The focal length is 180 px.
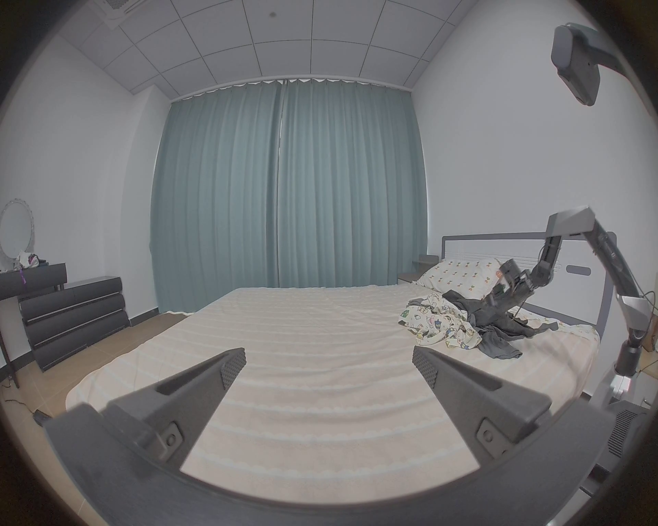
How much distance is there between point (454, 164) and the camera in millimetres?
1312

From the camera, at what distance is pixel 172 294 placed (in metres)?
1.690

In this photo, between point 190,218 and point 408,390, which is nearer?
point 408,390

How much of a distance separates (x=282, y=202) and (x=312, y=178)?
391 mm

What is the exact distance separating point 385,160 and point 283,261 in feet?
5.141

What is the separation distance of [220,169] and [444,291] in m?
2.392

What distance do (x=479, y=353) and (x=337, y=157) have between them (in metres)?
1.943

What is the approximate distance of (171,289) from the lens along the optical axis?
1684mm

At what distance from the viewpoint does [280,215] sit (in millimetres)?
1710

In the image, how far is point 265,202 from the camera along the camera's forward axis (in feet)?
5.503

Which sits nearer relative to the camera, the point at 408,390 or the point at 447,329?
the point at 408,390

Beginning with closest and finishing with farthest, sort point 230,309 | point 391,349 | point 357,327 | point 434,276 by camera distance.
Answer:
point 391,349 → point 357,327 → point 230,309 → point 434,276

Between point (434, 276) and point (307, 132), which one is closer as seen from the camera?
point (434, 276)

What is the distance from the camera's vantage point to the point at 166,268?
1.654 meters

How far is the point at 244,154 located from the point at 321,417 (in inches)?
85.28

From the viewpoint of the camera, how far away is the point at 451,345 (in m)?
0.514

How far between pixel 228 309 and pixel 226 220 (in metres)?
1.113

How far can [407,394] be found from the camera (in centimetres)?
34.9

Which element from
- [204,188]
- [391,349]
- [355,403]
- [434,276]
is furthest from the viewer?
[204,188]

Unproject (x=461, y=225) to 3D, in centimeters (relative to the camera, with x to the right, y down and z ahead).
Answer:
(119.7, -33.2, 133.9)

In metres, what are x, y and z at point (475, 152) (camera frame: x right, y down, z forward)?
(1.213, -0.907, 1.037)

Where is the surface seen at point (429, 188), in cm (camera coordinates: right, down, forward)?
(115.7, -83.9, 175.1)

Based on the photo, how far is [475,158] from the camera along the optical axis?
1055 millimetres
